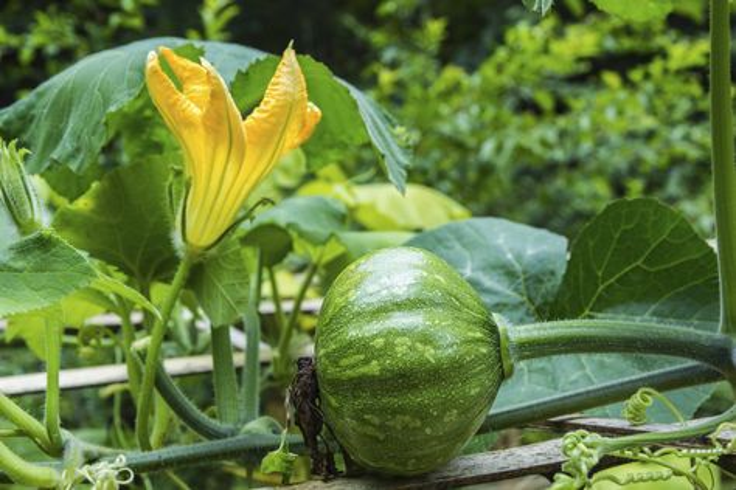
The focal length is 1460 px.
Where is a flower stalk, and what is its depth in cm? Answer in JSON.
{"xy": [157, 348], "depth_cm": 89.1}
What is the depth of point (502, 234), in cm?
113.5
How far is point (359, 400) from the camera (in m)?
0.81
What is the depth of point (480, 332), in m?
0.83
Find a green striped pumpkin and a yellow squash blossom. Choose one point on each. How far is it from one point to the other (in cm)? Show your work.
Green striped pumpkin: at (406, 362), depth: about 80.3 cm
Yellow squash blossom: at (227, 135), depth: about 84.8 cm
Offset across the image: about 16.4 cm
Depth offset = 84.8 - 80.3 = 4.5 cm
Straight-line distance = sqrt(offset across the image^2 + depth offset^2) = sqrt(16.4^2 + 4.5^2) = 17.0 cm
